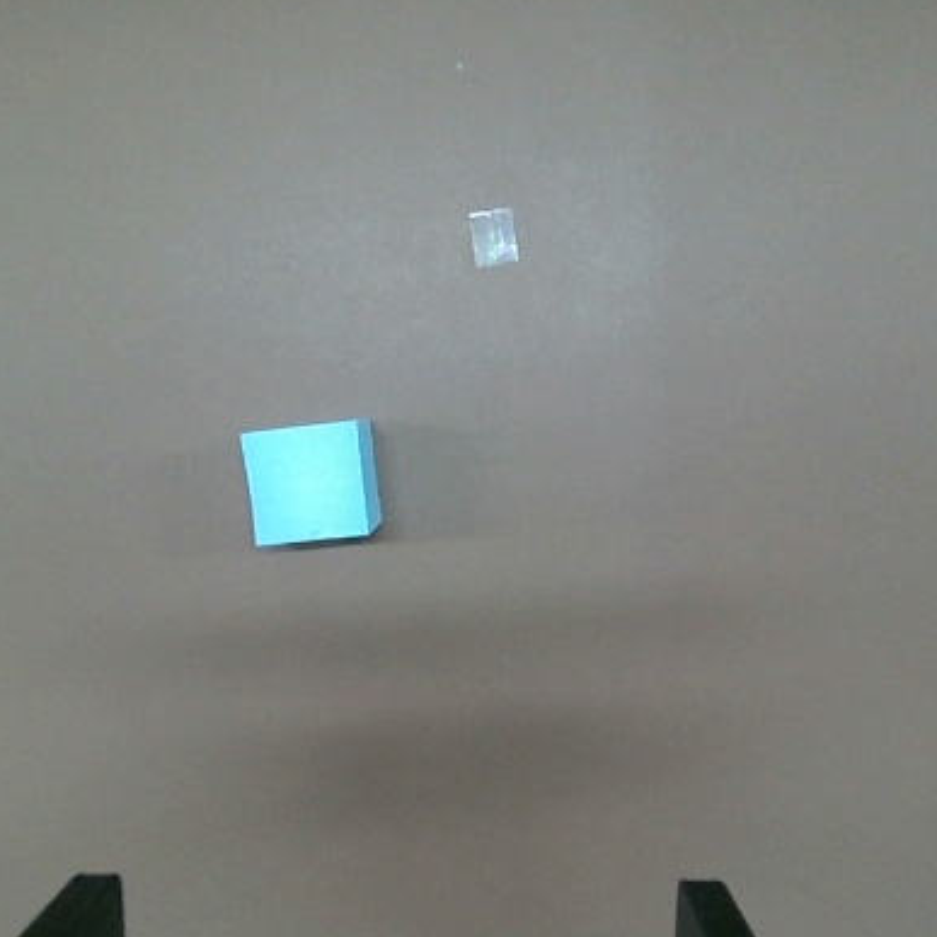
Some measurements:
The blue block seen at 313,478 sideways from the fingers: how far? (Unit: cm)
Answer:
6.8 cm to the left
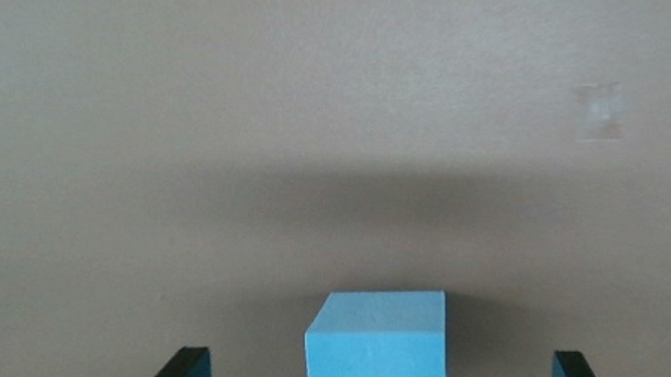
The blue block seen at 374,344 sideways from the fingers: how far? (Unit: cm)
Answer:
1.0 cm to the left
